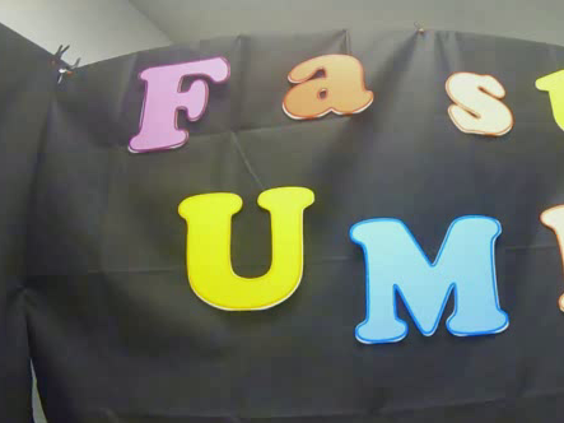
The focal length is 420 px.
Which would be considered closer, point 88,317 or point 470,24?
point 88,317

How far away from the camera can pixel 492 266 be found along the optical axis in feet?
2.786

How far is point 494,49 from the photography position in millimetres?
1064

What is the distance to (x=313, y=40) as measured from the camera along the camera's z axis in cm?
117.0

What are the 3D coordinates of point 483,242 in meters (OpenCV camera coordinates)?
(0.453, 0.067, 0.872)

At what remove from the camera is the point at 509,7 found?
1952 millimetres

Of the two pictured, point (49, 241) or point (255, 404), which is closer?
point (255, 404)

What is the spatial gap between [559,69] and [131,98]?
1256 mm

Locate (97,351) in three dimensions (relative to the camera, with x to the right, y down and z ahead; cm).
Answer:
(-49.3, 37.3, 95.1)

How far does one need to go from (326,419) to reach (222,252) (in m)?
0.505

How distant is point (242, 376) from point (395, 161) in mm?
685

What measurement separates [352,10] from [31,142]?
2073 millimetres

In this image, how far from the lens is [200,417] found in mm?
865

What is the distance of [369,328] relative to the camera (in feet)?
2.831

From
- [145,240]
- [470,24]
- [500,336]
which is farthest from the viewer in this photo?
[470,24]

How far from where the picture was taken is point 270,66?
115.1cm

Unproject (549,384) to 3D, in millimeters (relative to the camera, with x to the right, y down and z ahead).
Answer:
(600, 426, 723)

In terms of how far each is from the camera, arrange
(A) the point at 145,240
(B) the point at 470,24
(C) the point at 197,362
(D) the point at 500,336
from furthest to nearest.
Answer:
(B) the point at 470,24 → (A) the point at 145,240 → (C) the point at 197,362 → (D) the point at 500,336

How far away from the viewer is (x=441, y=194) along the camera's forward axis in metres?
0.935

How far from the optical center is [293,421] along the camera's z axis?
0.829m

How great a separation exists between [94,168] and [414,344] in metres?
0.987

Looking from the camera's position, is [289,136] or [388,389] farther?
[289,136]

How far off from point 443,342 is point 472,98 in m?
0.732
